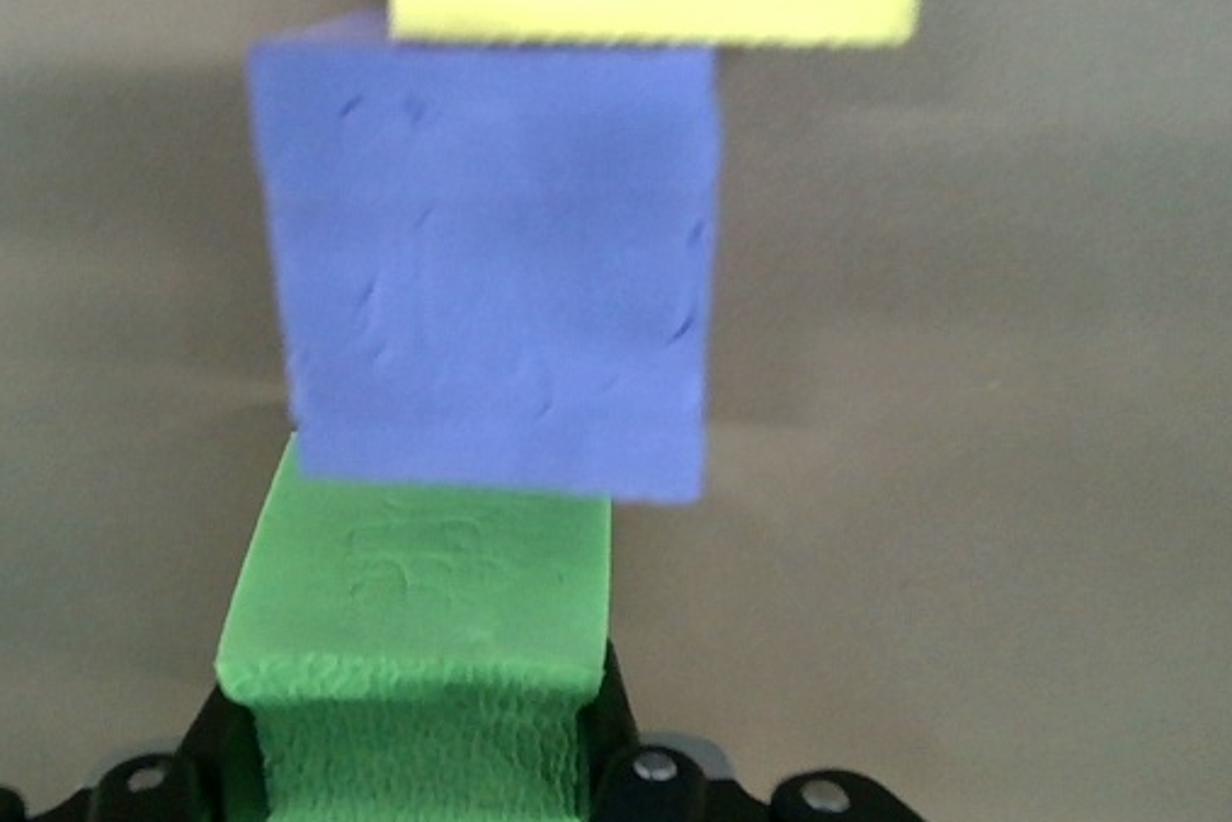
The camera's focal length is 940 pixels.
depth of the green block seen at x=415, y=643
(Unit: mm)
Roughly 128 mm.

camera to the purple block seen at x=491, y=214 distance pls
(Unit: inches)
4.6 in.

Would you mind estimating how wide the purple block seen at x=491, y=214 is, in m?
0.056 m or so.

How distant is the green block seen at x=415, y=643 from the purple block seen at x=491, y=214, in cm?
Approximately 5.9 cm.

